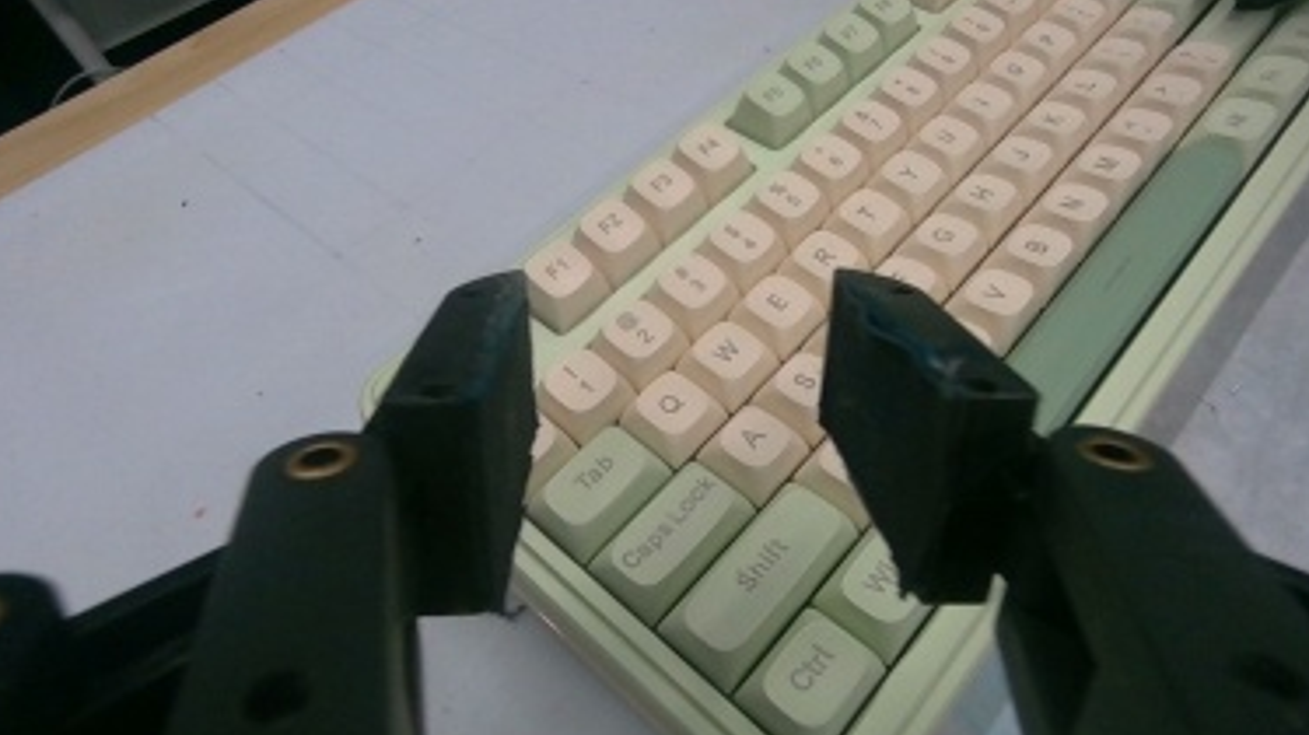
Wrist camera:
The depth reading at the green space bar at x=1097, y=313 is seven inches.
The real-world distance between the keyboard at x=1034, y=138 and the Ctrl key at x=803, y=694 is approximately six inches.
